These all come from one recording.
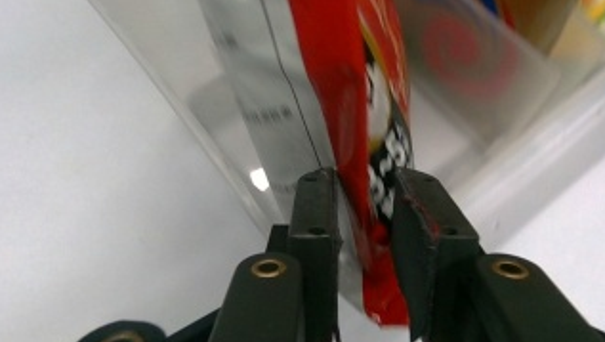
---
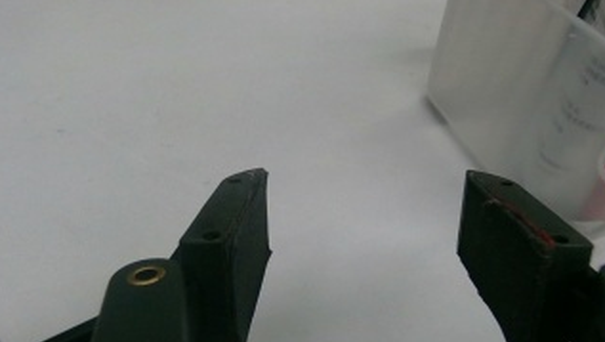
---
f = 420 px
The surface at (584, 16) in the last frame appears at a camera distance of 6.2 inches.
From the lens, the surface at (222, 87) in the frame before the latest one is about 8.5 inches away.
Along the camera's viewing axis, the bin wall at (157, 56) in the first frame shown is 9.0 inches out.
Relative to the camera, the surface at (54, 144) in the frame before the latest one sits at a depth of 8.2 inches.
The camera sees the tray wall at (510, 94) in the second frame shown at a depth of 7.2 inches.
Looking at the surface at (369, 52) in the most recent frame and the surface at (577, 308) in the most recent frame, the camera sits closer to the surface at (577, 308) in the most recent frame.
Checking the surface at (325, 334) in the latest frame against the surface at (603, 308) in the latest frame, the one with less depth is the surface at (603, 308) in the latest frame.
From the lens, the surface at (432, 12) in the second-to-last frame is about 6.9 inches away.
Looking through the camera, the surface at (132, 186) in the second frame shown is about 7.6 inches away.
